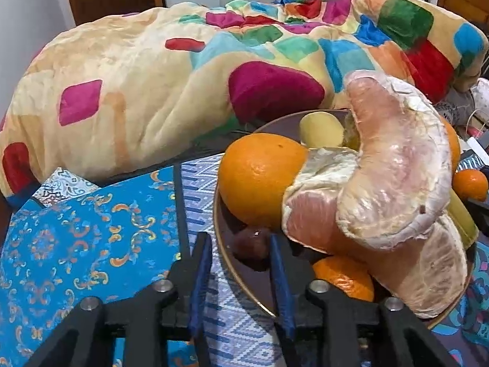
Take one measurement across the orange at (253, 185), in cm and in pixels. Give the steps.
Real size ≈ 5.2 cm
Opposite edges: (241, 220), (273, 134)
Size in the image = √((273 - 241)² + (220 - 134)²) = 92 px
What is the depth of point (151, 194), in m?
0.19
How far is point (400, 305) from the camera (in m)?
0.06
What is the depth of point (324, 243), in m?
0.11
